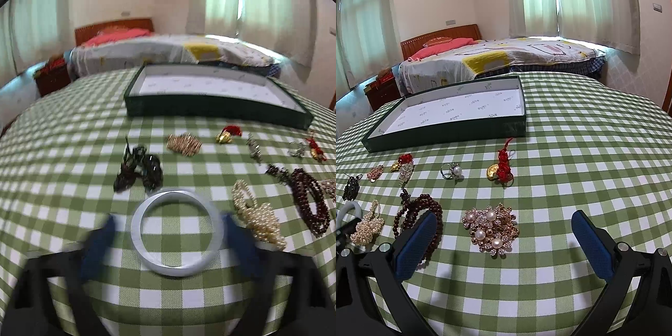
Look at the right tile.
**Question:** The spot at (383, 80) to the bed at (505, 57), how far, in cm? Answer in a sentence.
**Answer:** They're about 191.5cm apart.

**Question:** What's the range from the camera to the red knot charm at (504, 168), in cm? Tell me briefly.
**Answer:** 18.2cm or so.

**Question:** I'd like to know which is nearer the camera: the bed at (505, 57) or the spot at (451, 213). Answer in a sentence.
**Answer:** The spot at (451, 213) is closer.

